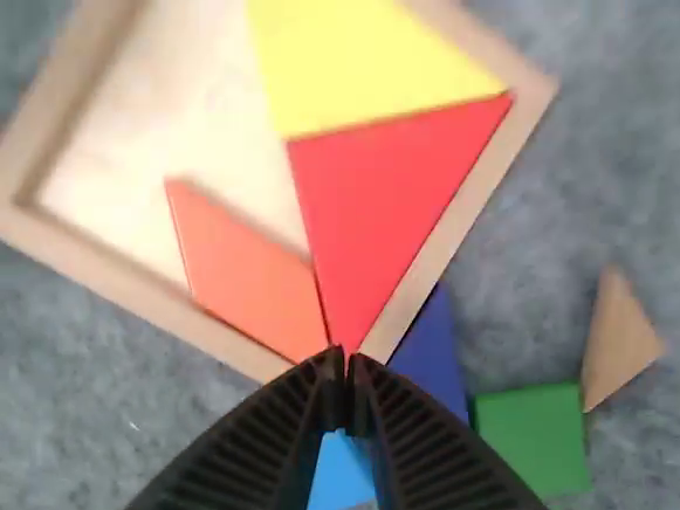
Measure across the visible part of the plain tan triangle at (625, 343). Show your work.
Real size ≈ 2.5 cm
Edge pixels: (588, 336), (663, 351)
Size in pixels = √((663 − 588)² + (351 − 336)²) = 76 px
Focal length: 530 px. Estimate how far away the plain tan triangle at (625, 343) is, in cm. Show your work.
Distance from the camera = focal length × real size ÷ size in pixels = 530 × 2.5 ÷ 76 = 17.4 cm
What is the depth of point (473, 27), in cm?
15.2
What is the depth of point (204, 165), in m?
0.153
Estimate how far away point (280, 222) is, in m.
0.156
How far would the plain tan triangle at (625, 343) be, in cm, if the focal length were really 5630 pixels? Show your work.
Distance from the camera = focal length × real size ÷ size in pixels = 5630 × 2.5 ÷ 76 = 185.2 cm
